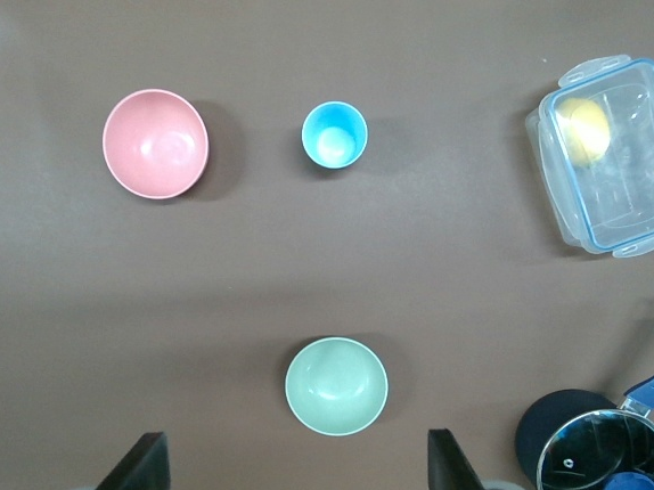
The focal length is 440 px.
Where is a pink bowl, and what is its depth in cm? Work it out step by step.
Location: (156, 144)
Edges: (156, 89), (156, 198)
Apparent size = 198 − 89 = 109 px
Actual size ≈ 13.8 cm
Depth = focal length × actual size / apparent size = 440 × 13.8 / 109 = 55.7 cm
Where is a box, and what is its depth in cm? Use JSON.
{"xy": [618, 160], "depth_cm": 54.3}
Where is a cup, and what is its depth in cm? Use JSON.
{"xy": [336, 135], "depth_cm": 58.5}
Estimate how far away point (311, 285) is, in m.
0.613
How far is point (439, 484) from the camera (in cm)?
13.3
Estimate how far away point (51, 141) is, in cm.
60.2
